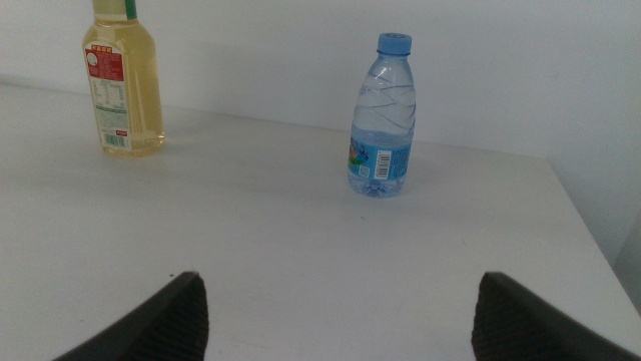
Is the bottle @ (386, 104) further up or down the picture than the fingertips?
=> Up
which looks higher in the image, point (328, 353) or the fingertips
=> The fingertips
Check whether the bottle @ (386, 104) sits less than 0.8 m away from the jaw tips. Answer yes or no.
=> Yes
